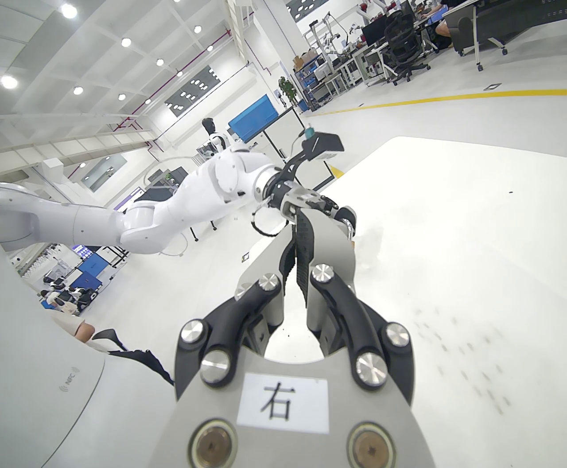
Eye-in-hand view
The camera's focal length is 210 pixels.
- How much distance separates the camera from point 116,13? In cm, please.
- 288.4 cm
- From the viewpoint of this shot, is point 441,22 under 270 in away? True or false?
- True
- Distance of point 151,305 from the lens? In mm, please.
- 3135 mm
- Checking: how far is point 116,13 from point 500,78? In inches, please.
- 210.5 in
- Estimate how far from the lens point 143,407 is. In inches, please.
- 12.6 in
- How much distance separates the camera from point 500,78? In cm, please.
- 186.3 cm
